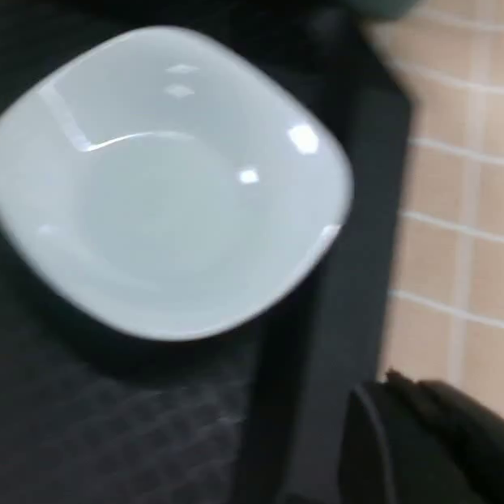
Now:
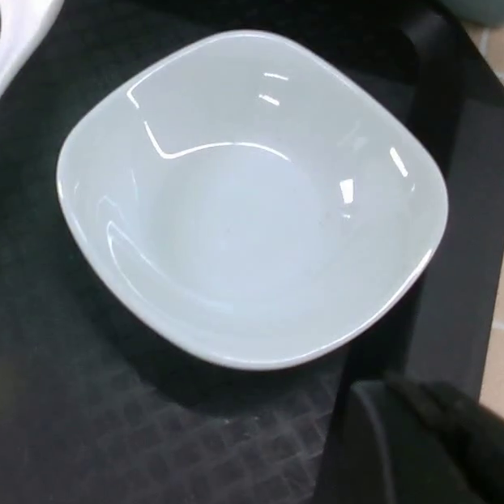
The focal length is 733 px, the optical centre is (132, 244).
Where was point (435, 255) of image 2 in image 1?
[342, 230]
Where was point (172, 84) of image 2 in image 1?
[95, 78]
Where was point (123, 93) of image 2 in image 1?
[42, 89]
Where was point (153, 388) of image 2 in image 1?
[84, 362]
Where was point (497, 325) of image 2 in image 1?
[400, 293]
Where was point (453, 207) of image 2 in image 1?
[357, 185]
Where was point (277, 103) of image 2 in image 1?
[193, 94]
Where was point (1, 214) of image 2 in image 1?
out of view
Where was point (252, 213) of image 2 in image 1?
[173, 197]
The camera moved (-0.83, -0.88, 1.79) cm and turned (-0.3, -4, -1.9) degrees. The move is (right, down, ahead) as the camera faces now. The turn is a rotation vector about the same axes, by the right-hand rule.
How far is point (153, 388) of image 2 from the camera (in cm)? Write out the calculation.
In image 1: (84, 362)
Lens distortion: small
With the camera's turn undone = (84, 362) rotated by (0.3, 4, 1.9) degrees = (131, 357)
Parallax in y = 357 - 388 = -31 px
Pixels from centre = 357 - 244 = 113 px
Depth = (focal length * move down - pixels from centre * move ahead) / parallax = (733 * (-0.88) - 113 * 1.79) / (-31) = (-645.04 - 202.27) / (-31) = -847.31 / (-31) = 27.3 cm
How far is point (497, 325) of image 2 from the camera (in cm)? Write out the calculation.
In image 1: (400, 293)
Lens distortion: small
With the camera's turn undone = (400, 293) rotated by (0.3, 4, 1.9) degrees = (458, 300)
Parallax in x = 458 - 497 = -39 px
Pixels from centre = 458 - 132 = 326 px
Depth = (focal length * move right - pixels from centre * move ahead) / parallax = (733 * (-0.83) - 326 * 1.79) / (-39) = (-608.39 - 583.54) / (-39) = -1191.93 / (-39) = 30.6 cm
